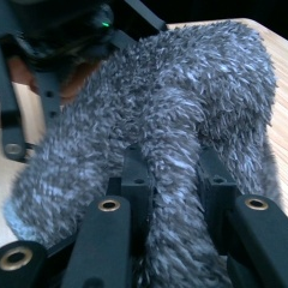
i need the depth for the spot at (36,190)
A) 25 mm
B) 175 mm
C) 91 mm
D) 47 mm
C
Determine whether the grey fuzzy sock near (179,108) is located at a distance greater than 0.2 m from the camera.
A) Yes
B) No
B
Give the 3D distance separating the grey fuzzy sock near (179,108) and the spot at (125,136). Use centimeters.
2.1 cm
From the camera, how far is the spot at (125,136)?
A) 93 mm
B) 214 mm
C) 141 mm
A
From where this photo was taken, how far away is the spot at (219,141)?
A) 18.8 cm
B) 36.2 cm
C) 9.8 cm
C
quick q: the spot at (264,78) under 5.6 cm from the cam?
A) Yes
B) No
B
